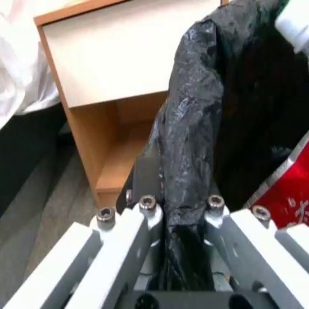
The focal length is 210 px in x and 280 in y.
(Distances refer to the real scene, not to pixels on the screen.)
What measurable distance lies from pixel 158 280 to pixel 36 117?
21.28 inches

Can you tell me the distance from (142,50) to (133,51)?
18mm

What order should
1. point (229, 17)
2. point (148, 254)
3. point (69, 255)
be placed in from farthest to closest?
point (229, 17), point (148, 254), point (69, 255)

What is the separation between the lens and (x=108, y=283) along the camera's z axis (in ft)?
0.198

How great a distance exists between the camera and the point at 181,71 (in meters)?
0.115

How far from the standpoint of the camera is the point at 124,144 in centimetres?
77.5

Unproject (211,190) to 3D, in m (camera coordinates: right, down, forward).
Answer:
(0.027, 0.013, 0.099)

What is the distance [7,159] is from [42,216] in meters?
0.305

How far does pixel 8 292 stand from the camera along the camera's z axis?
1.587 ft

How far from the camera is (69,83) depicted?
1.568ft

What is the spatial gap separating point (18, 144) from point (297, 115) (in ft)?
1.732

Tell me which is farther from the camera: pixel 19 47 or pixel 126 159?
pixel 126 159

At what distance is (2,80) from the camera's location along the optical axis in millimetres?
338

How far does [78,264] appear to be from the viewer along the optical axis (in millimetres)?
72

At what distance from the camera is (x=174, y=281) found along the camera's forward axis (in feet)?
0.294

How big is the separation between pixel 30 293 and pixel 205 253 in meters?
0.066

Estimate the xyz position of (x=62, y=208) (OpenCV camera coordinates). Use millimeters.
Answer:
(-318, 138, 711)

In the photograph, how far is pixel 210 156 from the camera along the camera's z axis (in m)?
0.102

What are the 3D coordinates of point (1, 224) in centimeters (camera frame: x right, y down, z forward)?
(-36.6, 12.7, 48.6)

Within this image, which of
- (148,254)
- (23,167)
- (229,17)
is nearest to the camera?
(148,254)

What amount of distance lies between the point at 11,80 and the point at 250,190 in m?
0.394

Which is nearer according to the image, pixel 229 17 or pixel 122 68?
pixel 229 17

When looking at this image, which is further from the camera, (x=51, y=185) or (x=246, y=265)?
(x=51, y=185)
